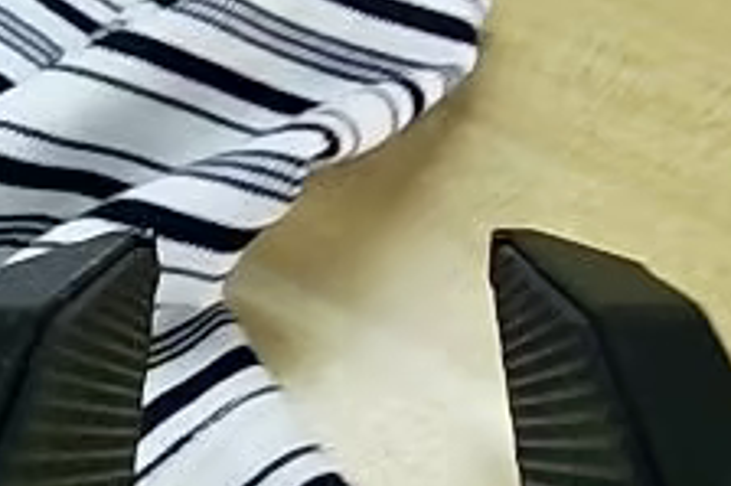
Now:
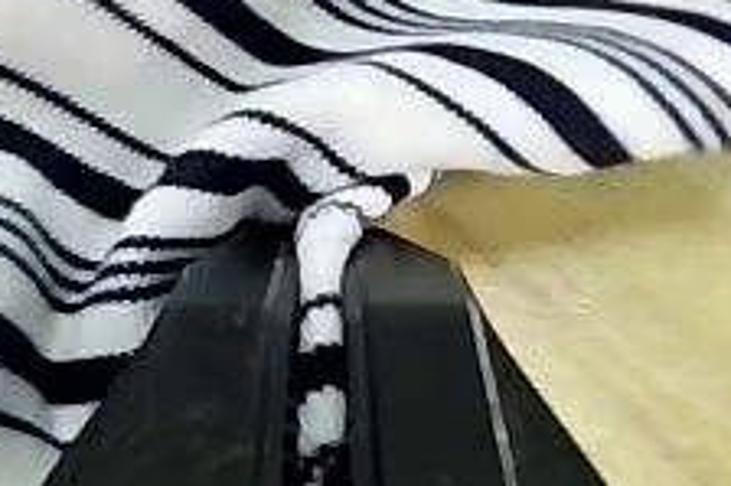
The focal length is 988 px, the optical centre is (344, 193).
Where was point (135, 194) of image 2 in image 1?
out of view
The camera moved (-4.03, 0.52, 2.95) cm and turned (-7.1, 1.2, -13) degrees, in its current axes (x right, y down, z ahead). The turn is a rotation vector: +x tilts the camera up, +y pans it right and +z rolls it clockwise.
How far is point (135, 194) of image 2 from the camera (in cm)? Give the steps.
Match in image 1: out of view, so can't triangulate
Estimated depth: about 10.1 cm
